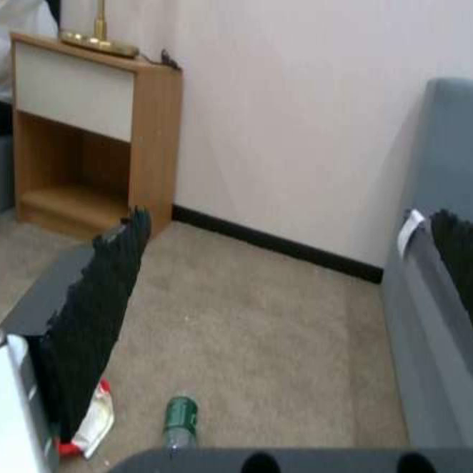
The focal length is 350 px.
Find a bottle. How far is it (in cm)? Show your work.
Location: (180, 419)
Edges: (163, 421), (196, 422)
Size in the image = √((196 − 163)² + (422 − 421)²) = 33 px
Physical size ≈ 5.4 cm
Distance from the camera = focal length × physical size ÷ size in the image = 350 × 5.4 ÷ 33 = 57.3 cm
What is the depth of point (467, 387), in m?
0.504
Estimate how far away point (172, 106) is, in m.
1.194
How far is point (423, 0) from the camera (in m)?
1.082
